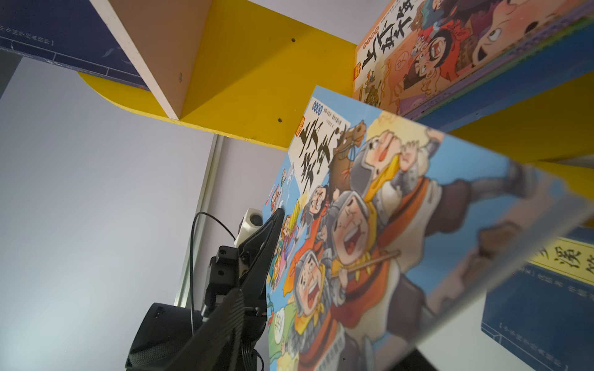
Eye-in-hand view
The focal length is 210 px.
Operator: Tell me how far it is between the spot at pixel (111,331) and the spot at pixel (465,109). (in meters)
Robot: 0.799 meters.
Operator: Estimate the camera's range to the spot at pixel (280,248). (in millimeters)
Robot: 192 millimeters.
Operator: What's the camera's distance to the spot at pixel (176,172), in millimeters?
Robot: 617 millimeters.
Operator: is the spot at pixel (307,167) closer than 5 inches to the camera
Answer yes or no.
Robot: No.
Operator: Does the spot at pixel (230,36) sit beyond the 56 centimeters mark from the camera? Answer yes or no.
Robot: No.
